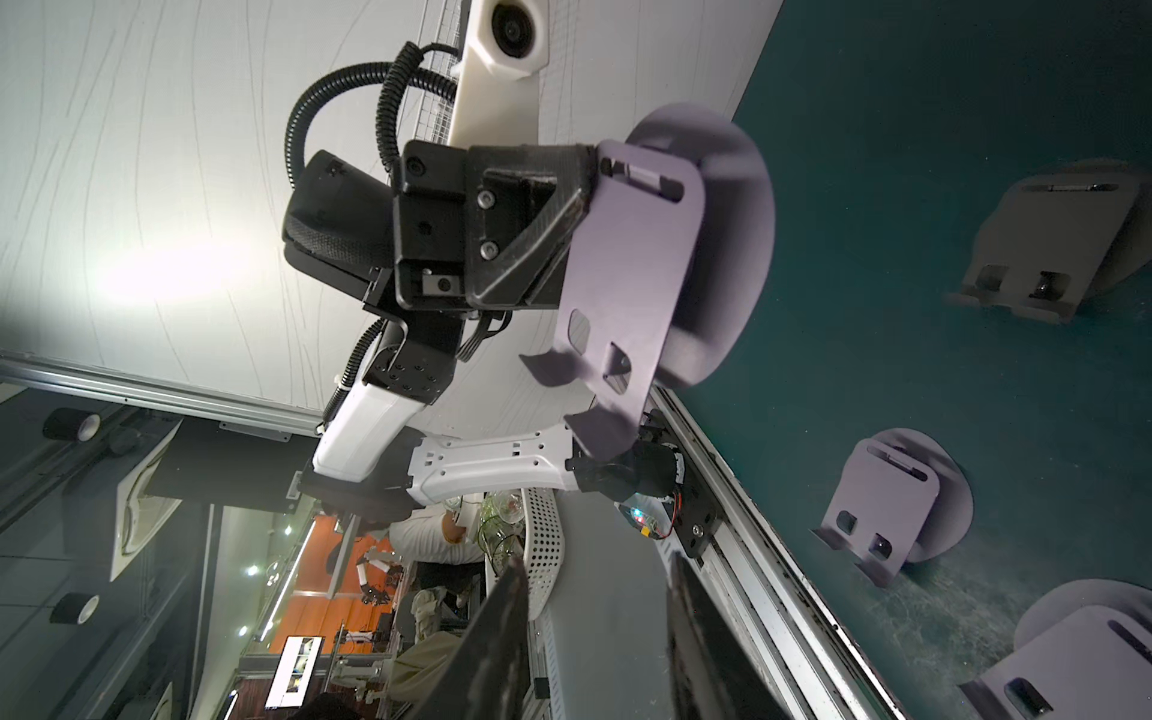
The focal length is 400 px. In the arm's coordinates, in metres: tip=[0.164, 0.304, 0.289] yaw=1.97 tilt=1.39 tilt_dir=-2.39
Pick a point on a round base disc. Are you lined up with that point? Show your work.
Round base disc: pixel (950, 518)
Spot straight below the gripper: (611, 585)
Gap right in the picture ~ -0.034 m, after correcting for the viewing angle (in raw pixels, the point is right of the landing spot)
Gap up in the picture ~ 0.075 m
Picture right, in the arm's axes = (cos(yaw), sin(yaw)) = (cos(1.97), sin(1.97)) = (-0.389, 0.921)
Picture up, in the arm's axes = (-sin(yaw), cos(yaw)) = (-0.921, -0.389)
Move = gap right * picture right + gap up * picture up = -0.034 * (-0.389, 0.921) + 0.075 * (-0.921, -0.389) = (-0.056, -0.060) m
New position = tip + move = (0.164, 0.304) + (-0.056, -0.060) = (0.108, 0.244) m
Distance to move = sqrt((-0.056)**2 + (-0.060)**2) = 0.082 m
Lined up (within 0.02 m)? 0.082 >= 0.02, so no
